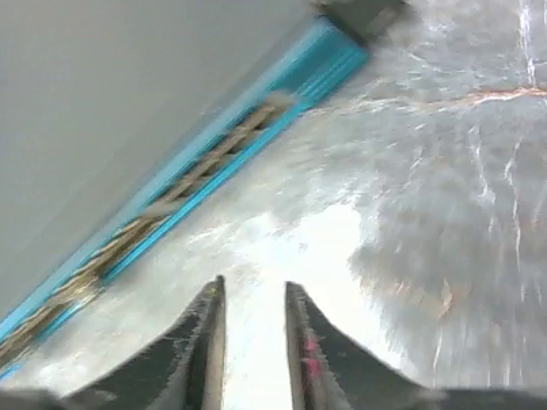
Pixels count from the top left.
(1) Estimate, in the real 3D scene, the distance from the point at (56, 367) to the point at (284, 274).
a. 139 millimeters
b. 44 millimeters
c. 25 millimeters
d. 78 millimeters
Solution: a
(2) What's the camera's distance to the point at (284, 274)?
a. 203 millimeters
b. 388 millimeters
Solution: a
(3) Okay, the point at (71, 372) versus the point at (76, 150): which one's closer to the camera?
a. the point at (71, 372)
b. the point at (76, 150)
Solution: b
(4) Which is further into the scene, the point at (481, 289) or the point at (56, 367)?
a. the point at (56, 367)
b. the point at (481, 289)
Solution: a
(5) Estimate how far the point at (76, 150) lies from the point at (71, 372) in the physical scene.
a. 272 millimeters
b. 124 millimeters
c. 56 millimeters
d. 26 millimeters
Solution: b
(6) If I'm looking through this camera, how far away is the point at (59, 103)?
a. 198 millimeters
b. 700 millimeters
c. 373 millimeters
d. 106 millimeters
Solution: a
